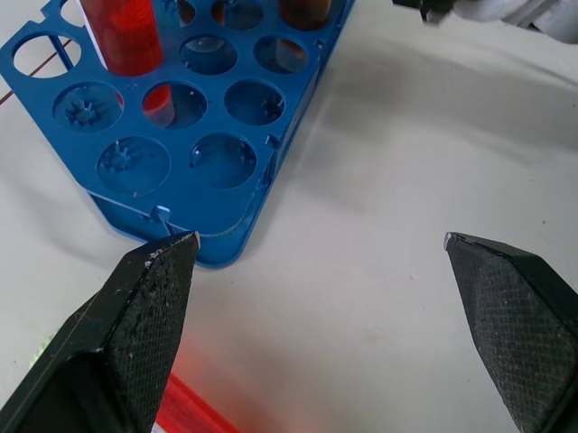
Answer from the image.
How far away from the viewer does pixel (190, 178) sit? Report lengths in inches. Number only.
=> 6
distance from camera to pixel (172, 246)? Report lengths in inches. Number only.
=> 3
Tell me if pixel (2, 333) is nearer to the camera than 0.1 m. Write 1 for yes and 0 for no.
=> 0
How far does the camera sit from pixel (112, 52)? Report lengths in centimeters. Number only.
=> 15
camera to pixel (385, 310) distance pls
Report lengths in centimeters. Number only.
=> 18
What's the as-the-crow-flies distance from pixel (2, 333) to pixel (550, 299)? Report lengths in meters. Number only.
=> 0.20
